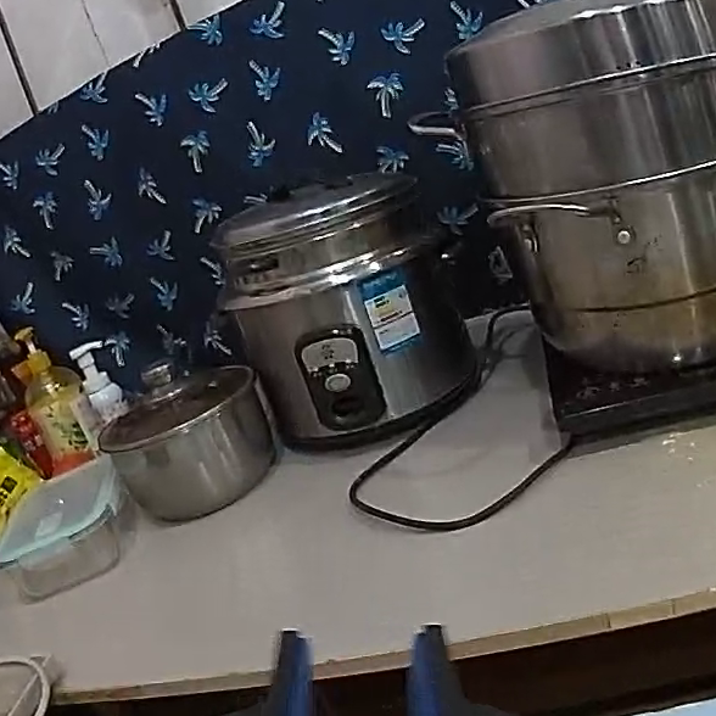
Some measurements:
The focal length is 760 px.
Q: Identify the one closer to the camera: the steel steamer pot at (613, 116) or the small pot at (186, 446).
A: The steel steamer pot is closest.
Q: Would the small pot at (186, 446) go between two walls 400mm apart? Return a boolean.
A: True
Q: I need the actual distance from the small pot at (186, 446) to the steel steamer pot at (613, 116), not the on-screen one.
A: My estimate is 515mm.
